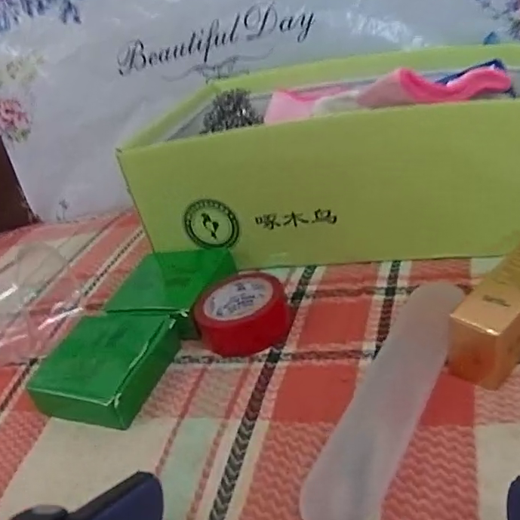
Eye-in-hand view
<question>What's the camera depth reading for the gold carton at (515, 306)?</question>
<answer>I'd estimate 8.6 in.</answer>
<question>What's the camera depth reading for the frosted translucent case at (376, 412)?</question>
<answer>I'd estimate 8.3 in.</answer>
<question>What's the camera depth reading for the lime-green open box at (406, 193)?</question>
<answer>I'd estimate 11.0 in.</answer>
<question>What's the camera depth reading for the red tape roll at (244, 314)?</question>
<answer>I'd estimate 10.4 in.</answer>
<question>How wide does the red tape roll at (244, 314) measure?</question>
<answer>Approximately 1.8 in.</answer>
